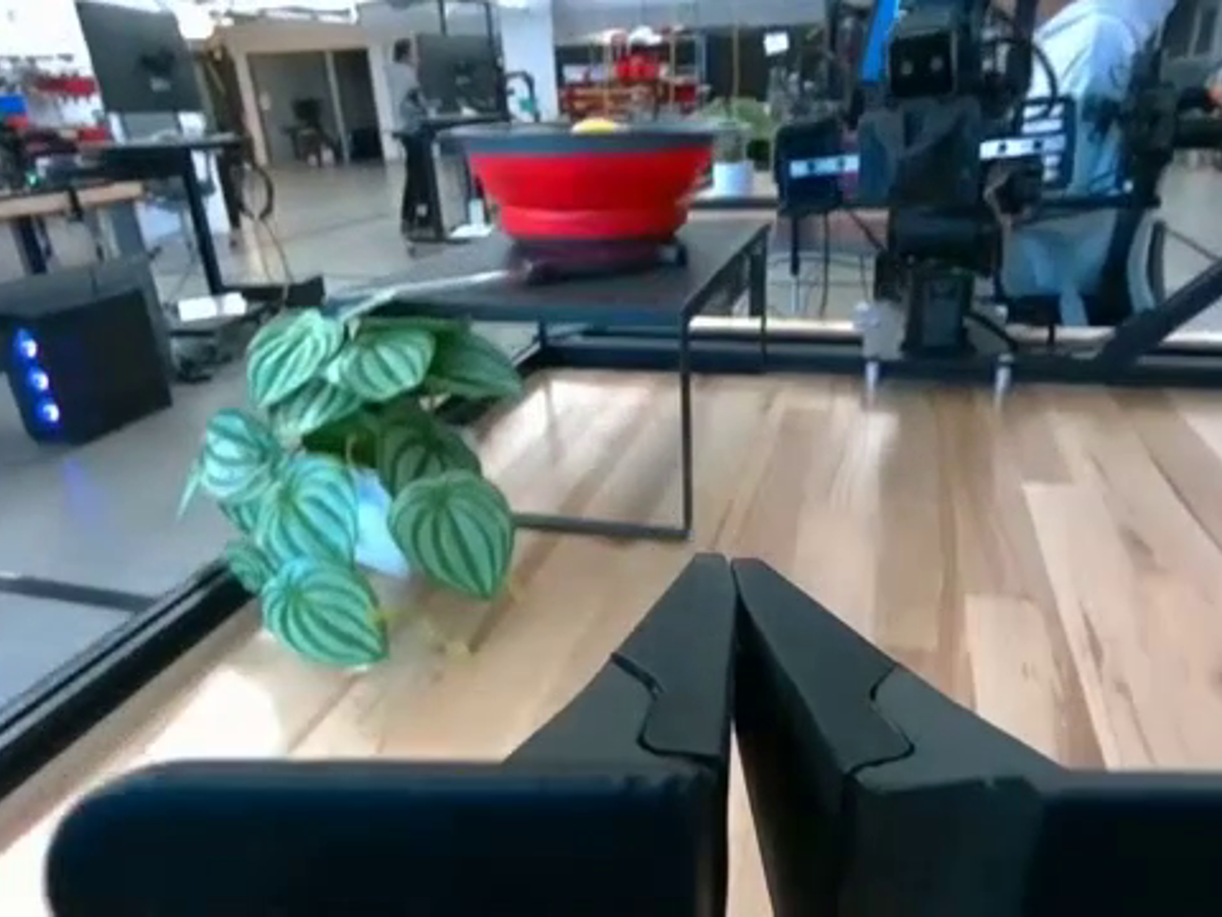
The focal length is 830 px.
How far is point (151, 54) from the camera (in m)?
4.20
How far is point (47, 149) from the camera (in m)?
3.61
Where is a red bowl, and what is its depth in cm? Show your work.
Pixel: (579, 187)
Opposite edges: (482, 183), (693, 183)
Apparent size = 693 - 482 = 211 px
Real size ≈ 14.9 cm
Distance = focal length × real size / apparent size = 830 × 14.9 / 211 = 58.6 cm
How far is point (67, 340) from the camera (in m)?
3.27
